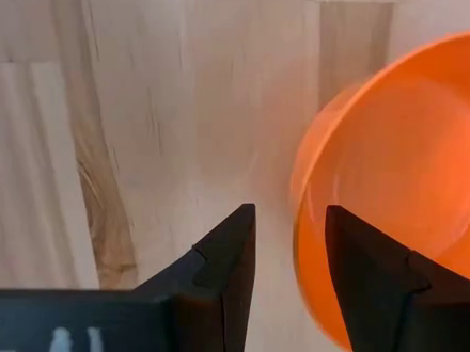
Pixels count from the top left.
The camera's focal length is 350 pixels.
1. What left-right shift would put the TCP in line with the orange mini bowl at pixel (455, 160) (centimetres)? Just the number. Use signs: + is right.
7.5
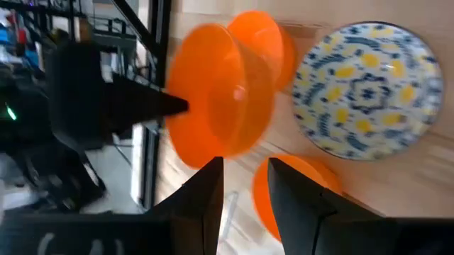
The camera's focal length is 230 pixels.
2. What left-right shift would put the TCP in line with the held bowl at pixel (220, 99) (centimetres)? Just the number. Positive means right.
-1.9
